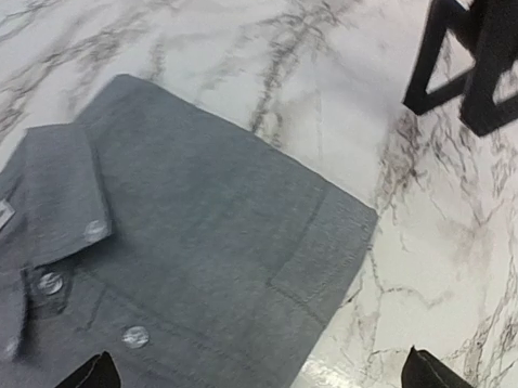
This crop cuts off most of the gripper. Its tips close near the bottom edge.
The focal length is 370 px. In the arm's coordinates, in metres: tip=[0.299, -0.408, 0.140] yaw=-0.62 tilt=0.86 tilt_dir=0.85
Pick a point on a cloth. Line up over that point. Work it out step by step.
Cloth: pixel (140, 232)
Where the gripper would land: (242, 363)
Error right in the image ≈ -0.059 m
Error up in the image ≈ 0.070 m
Image right, in the arm's axes = (cos(yaw), sin(yaw)) = (cos(-0.62), sin(-0.62)) = (0.814, -0.581)
Image up, in the arm's axes = (-sin(yaw), cos(yaw)) = (0.581, 0.814)
Move = error right × image right + error up × image up = -0.059 × (0.814, -0.581) + 0.070 × (0.581, 0.814) = (-0.007, 0.091) m
New position = tip + move = (0.299, -0.408) + (-0.007, 0.091) = (0.292, -0.317) m
Length of the move = √((-0.007)² + 0.091²) = 0.091 m
Lined up already (within 0.02 m)? 0.091 ≥ 0.02, so no
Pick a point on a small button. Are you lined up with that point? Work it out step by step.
Small button: pixel (136, 337)
Where the gripper would land: (242, 363)
Error right in the image ≈ -0.057 m
Error up in the image ≈ 0.011 m
Image right, in the arm's axes = (cos(yaw), sin(yaw)) = (cos(-0.62), sin(-0.62)) = (0.814, -0.581)
Image up, in the arm's axes = (-sin(yaw), cos(yaw)) = (0.581, 0.814)
Move = error right × image right + error up × image up = -0.057 × (0.814, -0.581) + 0.011 × (0.581, 0.814) = (-0.040, 0.042) m
New position = tip + move = (0.299, -0.408) + (-0.040, 0.042) = (0.259, -0.366) m
Length of the move = √((-0.040)² + 0.042²) = 0.058 m
Lined up (within 0.02 m)? 0.058 ≥ 0.02, so no
